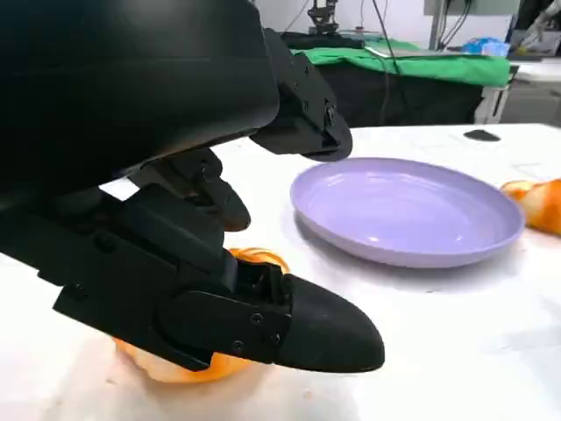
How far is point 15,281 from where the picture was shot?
25.0 centimetres

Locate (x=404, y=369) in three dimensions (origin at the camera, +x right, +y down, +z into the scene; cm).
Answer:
(6.5, 8.6, 18.6)

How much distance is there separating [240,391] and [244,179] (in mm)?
285

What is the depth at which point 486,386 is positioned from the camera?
0.18 meters

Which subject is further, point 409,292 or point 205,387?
point 409,292

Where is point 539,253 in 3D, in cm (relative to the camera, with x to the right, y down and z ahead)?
(21.1, 3.5, 28.3)

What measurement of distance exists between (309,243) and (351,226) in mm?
45

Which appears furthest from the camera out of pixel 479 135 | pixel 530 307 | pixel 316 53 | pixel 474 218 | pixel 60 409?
pixel 316 53

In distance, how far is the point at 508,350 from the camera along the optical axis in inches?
7.81

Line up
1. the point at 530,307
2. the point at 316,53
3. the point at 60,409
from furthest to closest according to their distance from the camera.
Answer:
the point at 316,53 → the point at 530,307 → the point at 60,409

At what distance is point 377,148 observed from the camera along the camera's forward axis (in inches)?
21.16

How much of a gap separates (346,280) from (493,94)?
33.99 inches

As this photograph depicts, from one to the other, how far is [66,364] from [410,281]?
0.23 m

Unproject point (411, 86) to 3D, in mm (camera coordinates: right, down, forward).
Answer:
(312, -311, 849)

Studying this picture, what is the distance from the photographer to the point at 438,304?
23.1 centimetres

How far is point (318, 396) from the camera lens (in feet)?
0.57

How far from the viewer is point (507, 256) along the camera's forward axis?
279 mm

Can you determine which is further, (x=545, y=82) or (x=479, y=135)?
(x=545, y=82)

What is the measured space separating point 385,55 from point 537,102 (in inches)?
21.90

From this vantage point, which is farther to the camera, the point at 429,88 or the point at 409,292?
the point at 429,88

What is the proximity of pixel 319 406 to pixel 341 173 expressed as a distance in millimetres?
260

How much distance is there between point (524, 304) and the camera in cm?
23.2

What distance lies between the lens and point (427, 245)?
290mm
